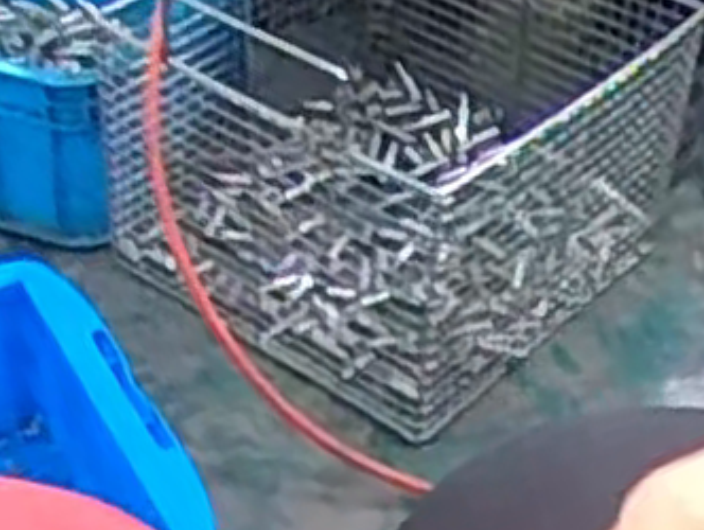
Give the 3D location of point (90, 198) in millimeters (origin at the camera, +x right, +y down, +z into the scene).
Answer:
(-198, -50, 1169)

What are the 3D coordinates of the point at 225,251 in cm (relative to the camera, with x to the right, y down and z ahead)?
(-9.3, -1.0, 113.5)

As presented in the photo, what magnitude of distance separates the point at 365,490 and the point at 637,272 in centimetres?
30.9

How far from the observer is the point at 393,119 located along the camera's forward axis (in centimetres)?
128.5

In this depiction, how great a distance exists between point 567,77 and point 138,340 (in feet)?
1.32

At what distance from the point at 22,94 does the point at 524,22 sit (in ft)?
1.33

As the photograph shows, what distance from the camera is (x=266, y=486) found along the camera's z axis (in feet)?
3.26

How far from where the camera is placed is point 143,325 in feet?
3.67

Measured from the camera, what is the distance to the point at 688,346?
1.13 meters

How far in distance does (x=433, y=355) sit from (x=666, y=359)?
175 mm

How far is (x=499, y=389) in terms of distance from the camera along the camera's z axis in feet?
3.48

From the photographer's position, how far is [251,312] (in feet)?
3.64

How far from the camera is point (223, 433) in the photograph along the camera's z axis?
1034 mm

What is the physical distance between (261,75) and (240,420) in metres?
0.29

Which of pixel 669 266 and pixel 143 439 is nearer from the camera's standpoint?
pixel 143 439

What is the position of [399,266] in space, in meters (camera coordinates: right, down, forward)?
(0.035, 0.001, 1.153)

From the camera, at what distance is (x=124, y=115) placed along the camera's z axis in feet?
3.56

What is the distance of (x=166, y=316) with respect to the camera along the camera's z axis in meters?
1.12

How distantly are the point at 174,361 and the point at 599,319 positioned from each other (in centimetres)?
31.1
